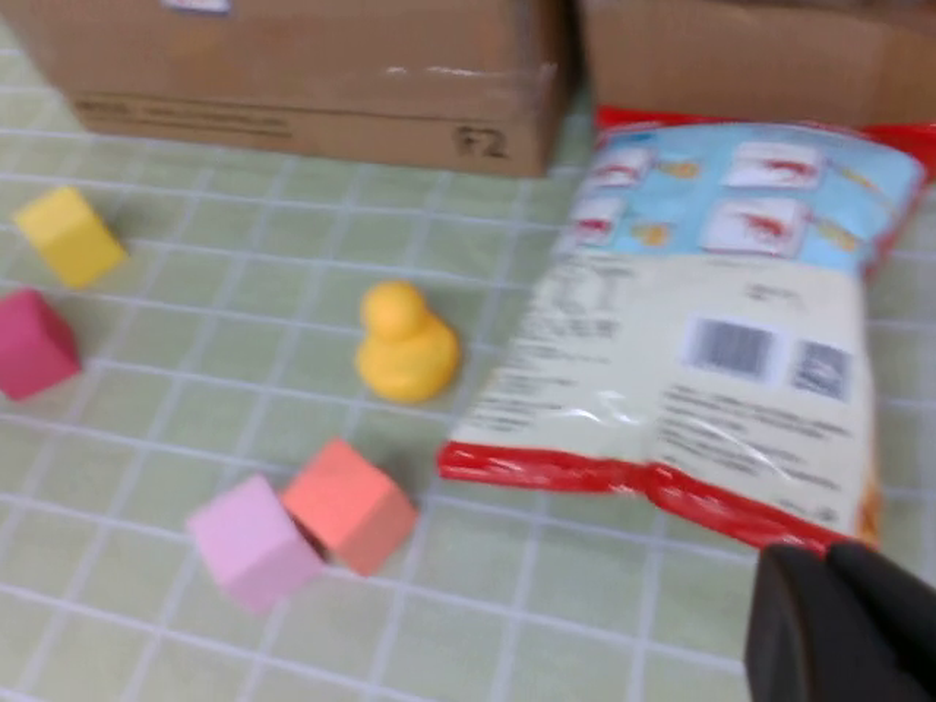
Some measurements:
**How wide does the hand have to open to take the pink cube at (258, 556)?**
The estimated width of the pink cube at (258, 556) is 34 millimeters.

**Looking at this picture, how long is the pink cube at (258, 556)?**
At its longest, the pink cube at (258, 556) measures roughly 49 millimeters.

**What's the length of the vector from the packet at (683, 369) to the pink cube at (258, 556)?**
The 3D distance between the packet at (683, 369) and the pink cube at (258, 556) comes to 174 millimeters.

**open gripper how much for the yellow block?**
Width-wise, the yellow block comes in at 35 millimeters.

